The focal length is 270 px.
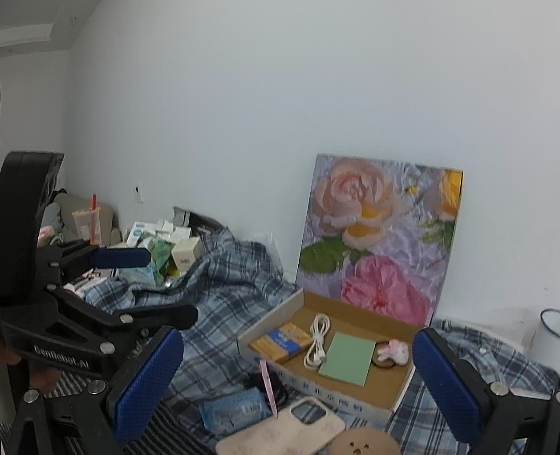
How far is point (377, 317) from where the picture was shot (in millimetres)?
428

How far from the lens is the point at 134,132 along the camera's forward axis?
1031 mm

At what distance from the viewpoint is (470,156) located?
1.287 feet

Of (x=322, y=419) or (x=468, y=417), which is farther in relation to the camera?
(x=322, y=419)

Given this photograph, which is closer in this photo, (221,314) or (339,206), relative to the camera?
(221,314)

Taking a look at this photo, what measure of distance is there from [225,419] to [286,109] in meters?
0.61

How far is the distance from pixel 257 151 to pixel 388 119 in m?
0.33

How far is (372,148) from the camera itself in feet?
1.65

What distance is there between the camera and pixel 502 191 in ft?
1.20

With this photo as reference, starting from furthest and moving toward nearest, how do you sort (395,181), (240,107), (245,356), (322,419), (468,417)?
(240,107)
(395,181)
(245,356)
(322,419)
(468,417)

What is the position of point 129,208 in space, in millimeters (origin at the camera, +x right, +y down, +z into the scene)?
(-733, -104, 1186)

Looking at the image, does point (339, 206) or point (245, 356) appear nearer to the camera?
point (245, 356)

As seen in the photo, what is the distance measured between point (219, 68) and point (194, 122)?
19.0 centimetres

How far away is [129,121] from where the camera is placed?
1048 millimetres

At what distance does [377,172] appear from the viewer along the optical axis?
48.8 centimetres

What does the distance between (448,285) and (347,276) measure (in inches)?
8.33

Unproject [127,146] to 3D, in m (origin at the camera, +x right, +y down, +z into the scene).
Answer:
(-0.713, -0.387, 1.096)

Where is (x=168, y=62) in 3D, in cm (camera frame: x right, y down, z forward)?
(-42.0, -61.6, 82.2)

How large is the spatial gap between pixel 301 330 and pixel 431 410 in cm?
25.7

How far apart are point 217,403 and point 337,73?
24.42 inches

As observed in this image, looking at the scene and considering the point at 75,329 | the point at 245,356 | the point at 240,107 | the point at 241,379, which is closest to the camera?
the point at 75,329

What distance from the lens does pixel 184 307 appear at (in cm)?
15.6

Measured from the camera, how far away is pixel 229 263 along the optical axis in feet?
1.93
